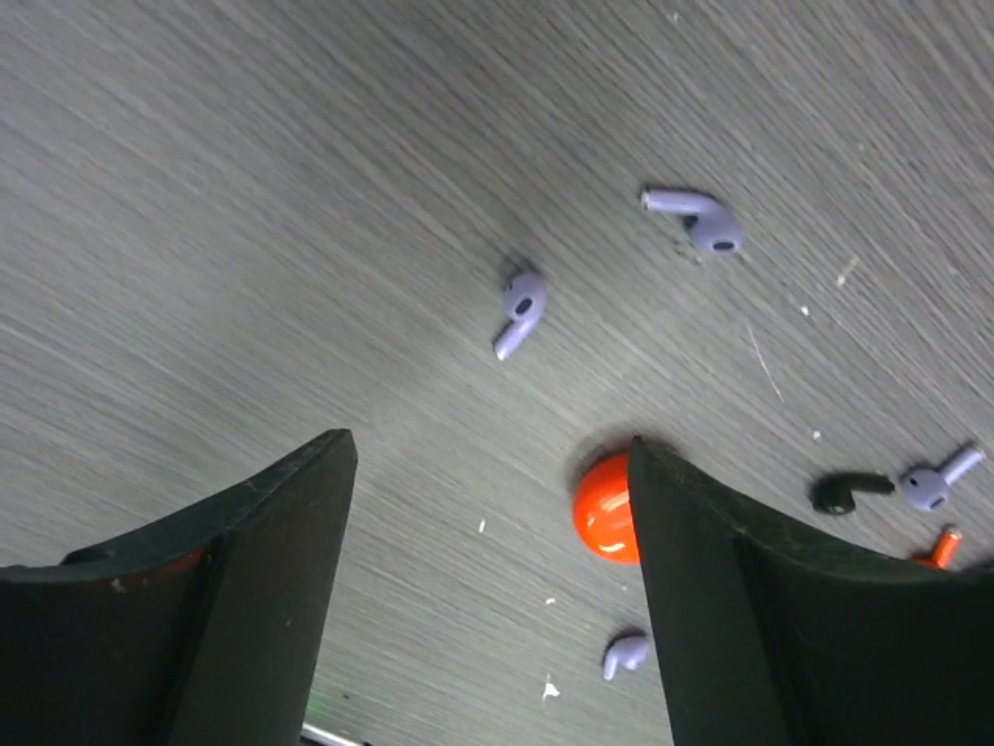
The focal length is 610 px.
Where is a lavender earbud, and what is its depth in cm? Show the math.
Location: (712, 226)
Edges: (662, 189), (739, 248)
Size in the image = √((739 - 662)² + (248 - 189)²) = 97 px
Physical size ≈ 2.9 cm
Distance from the camera = focal length · physical size / size in the image = 610 · 2.9 / 97 = 18.2 cm
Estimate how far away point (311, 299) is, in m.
0.20
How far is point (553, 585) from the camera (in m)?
0.27
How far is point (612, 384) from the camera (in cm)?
22.2
